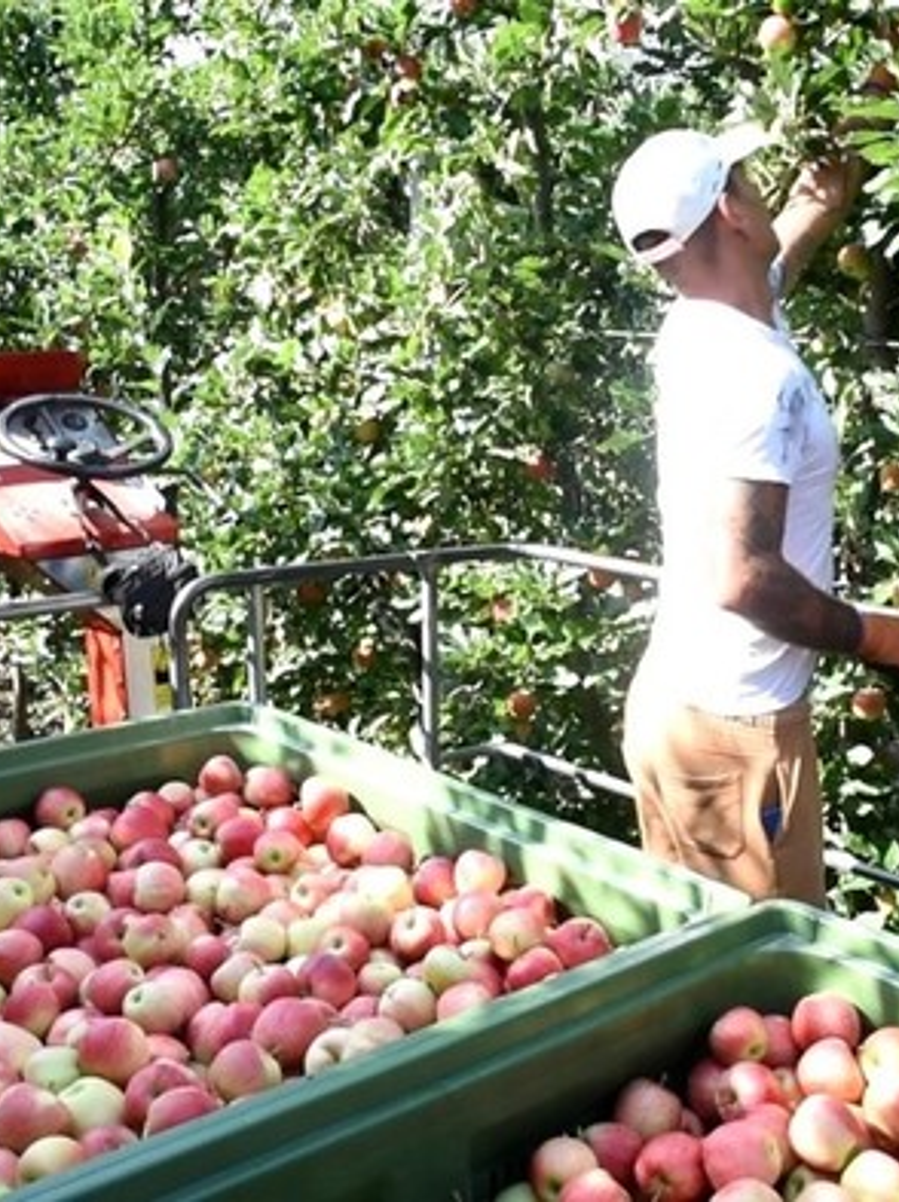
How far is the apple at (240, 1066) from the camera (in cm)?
170.4
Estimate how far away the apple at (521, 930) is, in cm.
195.3
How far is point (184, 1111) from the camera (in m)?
1.61
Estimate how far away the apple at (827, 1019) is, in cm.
164.8
